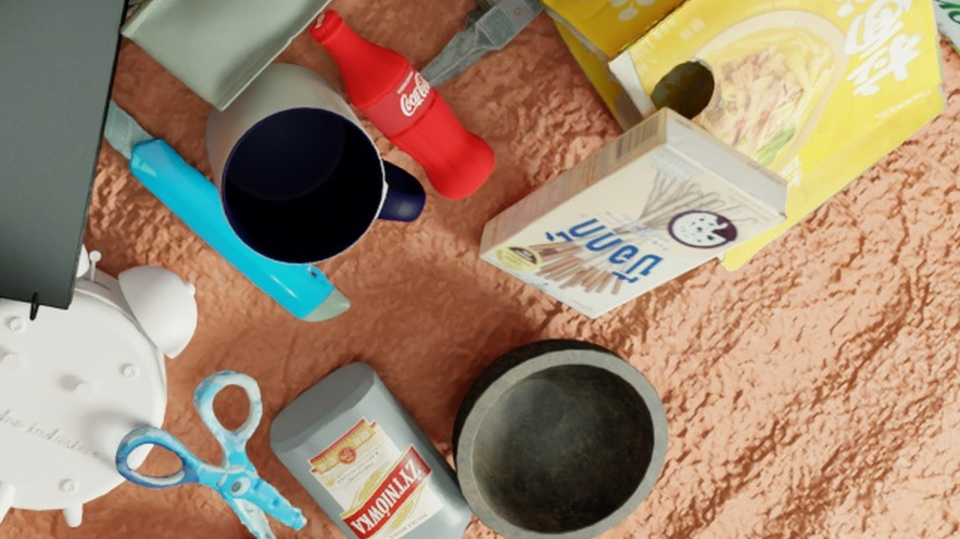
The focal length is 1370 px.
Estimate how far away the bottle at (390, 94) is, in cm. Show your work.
Endpoints: (316, 18), (482, 185)
Physical size ≈ 12.1 cm
Apparent size = sqrt((482 - 316)^2 + (185 - 18)^2) = 235 px
Distance from the camera = focal length * physical size / apparent size = 1370 * 12.1 / 235 = 70.5 cm
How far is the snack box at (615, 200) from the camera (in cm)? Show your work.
Endpoints: (481, 258), (785, 183)
Physical size ≈ 16.4 cm
Apparent size = sqrt((785 - 481)^2 + (258 - 183)^2) = 313 px
Distance from the camera = focal length * physical size / apparent size = 1370 * 16.4 / 313 = 71.8 cm
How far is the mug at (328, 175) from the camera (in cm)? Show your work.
Endpoints: (274, 63), (414, 220)
Physical size ≈ 10.6 cm
Apparent size = sqrt((414 - 274)^2 + (220 - 63)^2) = 210 px
Distance from the camera = focal length * physical size / apparent size = 1370 * 10.6 / 210 = 69.2 cm
